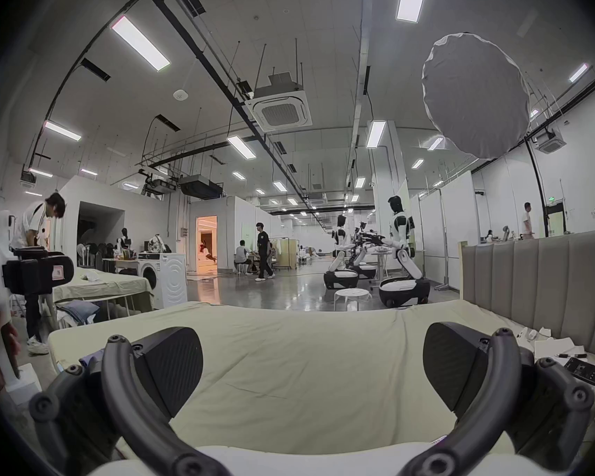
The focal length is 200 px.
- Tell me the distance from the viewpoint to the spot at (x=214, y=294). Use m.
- approx. 3.92m
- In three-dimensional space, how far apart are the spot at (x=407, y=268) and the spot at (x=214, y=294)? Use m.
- approx. 3.71m
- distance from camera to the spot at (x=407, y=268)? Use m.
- approx. 2.45m
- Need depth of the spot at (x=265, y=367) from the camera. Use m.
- approx. 0.55m
